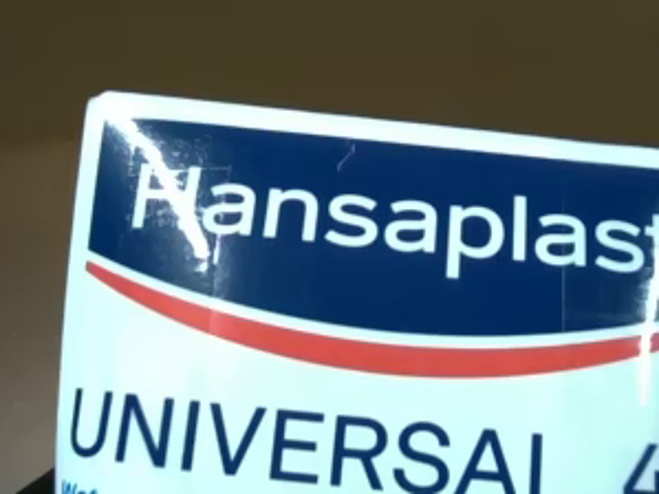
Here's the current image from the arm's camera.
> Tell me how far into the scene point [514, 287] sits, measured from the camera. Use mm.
about 79 millimetres
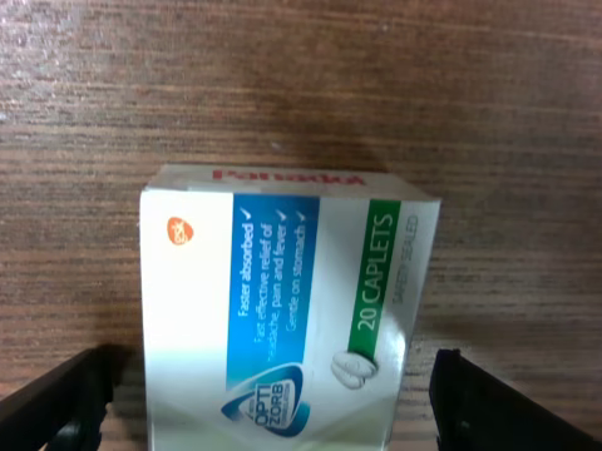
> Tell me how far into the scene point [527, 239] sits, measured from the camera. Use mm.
about 106 millimetres
